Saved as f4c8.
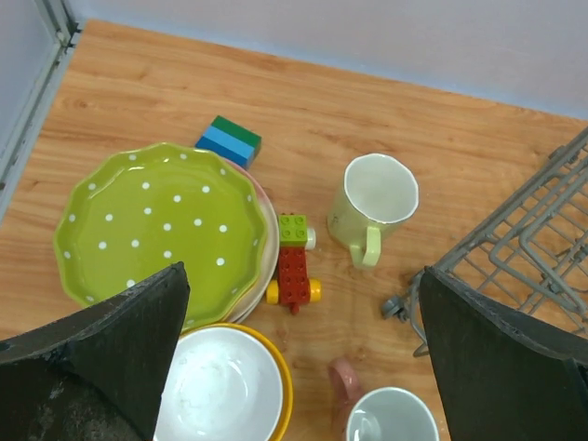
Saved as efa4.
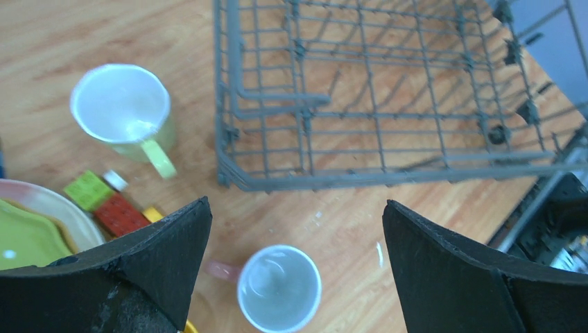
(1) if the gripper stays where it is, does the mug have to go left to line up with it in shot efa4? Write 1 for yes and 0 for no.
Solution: 0
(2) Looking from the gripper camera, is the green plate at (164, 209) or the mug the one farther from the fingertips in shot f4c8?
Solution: The mug.
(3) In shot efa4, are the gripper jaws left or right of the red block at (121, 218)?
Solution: Right.
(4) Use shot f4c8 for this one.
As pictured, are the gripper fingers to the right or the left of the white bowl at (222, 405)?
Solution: Right.
